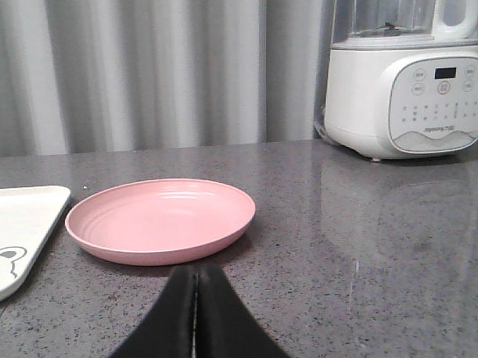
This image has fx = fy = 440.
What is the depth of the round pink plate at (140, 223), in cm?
43.1
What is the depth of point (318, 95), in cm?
82.9
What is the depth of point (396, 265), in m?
0.379
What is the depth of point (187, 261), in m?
0.389
